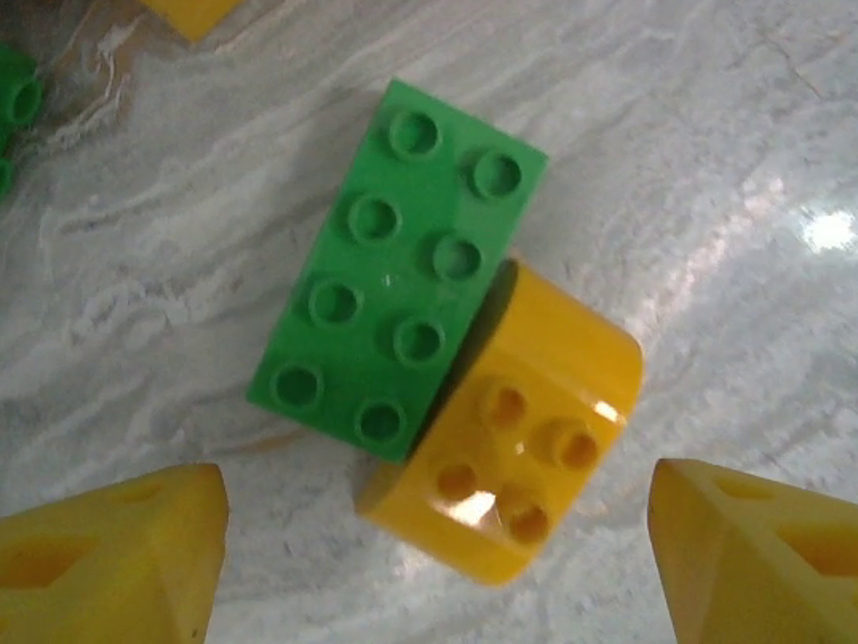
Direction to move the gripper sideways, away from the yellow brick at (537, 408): left.
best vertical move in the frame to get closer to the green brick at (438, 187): up
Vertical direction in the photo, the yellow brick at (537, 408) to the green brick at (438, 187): up.
